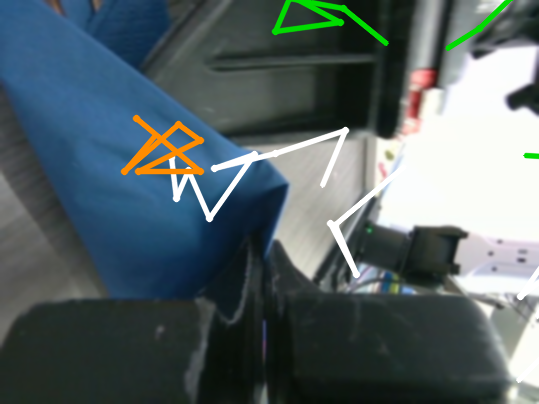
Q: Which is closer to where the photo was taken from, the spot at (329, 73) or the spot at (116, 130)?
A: spot at (116, 130)
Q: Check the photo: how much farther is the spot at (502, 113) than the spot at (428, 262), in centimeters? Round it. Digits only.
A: 16
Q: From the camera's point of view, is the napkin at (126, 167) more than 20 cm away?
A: no
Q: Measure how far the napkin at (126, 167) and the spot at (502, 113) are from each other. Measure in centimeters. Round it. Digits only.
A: 68
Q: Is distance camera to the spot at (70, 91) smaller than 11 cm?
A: yes
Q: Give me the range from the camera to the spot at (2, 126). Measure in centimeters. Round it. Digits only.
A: 8
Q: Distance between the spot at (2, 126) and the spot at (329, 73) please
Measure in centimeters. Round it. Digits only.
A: 9
